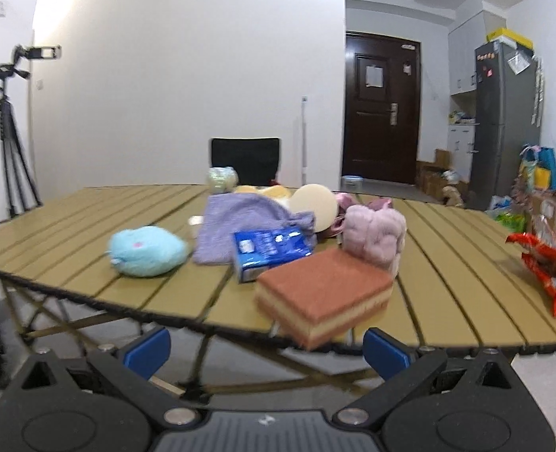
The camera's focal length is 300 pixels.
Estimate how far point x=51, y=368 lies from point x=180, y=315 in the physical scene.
~17.4 cm.
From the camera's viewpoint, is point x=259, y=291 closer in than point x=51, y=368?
No.
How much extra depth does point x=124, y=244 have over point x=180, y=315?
~5.3 cm.
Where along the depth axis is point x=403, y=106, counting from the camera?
~367.4 cm.
